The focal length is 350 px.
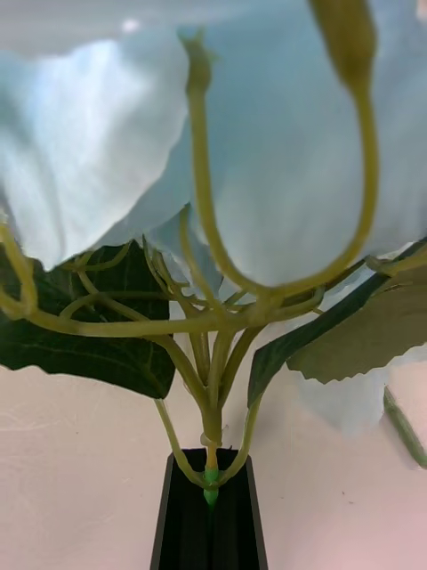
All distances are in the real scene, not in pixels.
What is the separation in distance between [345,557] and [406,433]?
0.201ft

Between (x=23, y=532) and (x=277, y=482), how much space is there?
10.6 centimetres

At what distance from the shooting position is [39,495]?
141mm

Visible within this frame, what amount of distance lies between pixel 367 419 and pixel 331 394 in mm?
21

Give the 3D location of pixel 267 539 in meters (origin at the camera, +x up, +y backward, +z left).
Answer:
(-0.111, -0.150, -0.024)

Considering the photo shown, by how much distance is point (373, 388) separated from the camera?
161 mm

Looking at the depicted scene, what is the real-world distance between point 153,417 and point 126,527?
0.05 metres

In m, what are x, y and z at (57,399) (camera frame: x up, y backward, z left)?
(-0.048, -0.145, 0.065)

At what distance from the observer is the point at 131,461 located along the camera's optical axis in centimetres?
14.6

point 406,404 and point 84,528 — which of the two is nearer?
point 84,528

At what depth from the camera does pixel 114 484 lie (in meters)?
0.14

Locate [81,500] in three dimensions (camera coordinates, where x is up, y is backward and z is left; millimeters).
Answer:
(-89, -143, 54)

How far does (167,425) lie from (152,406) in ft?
0.03

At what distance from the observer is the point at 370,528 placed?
6.12 inches

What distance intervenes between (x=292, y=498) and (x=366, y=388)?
5.9cm

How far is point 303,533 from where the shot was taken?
5.98 inches

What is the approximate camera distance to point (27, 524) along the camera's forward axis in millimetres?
140

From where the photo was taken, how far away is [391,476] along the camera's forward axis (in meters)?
0.16

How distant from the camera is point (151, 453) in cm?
14.7
